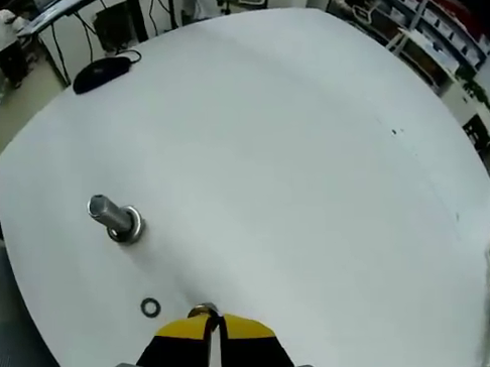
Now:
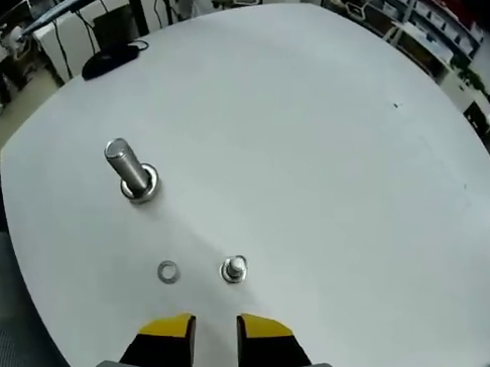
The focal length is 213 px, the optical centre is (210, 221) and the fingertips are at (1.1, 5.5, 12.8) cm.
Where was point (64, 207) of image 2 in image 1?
[55, 237]
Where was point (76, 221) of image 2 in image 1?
[67, 253]
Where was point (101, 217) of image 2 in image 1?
[90, 252]
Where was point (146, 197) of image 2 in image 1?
[132, 238]
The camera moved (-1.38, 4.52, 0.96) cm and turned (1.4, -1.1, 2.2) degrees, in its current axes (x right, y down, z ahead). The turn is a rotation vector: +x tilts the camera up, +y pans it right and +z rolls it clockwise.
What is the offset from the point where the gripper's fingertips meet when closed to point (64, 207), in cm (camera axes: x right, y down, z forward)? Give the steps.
In image 1: (55, 237)
Lens distortion: too large to triangulate
Estimated depth ≈ 19.6 cm
Right of the camera ≈ -16.4 cm
Down from the camera ≈ -1.6 cm
Offset = (right, down, depth) − fingertips = (-16.4, -1.6, 19.6) − (1.1, 5.5, 12.8) = (-17.5, -7.1, 6.8) cm
Would the fingertips close on that exact spot? no
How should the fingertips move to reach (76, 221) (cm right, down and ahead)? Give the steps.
In image 1: (67, 253)
Lens distortion: too large to triangulate
Estimated depth ≈ 19.0 cm
Right of the camera ≈ -14.0 cm
Down from the camera ≈ -0.1 cm
Offset = (right, down, depth) − fingertips = (-14.0, -0.1, 19.0) − (1.1, 5.5, 12.8) = (-15.1, -5.6, 6.2) cm
Would the fingertips close on that exact spot? no
